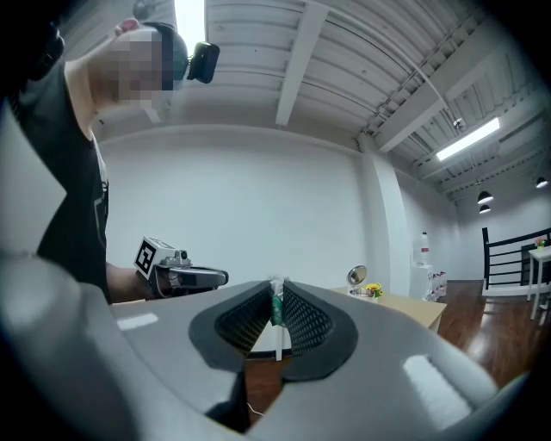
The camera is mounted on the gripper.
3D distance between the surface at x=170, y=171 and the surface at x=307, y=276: 2.0 m.
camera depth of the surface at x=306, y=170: 1.6 m.
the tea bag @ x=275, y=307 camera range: 0.1 m.
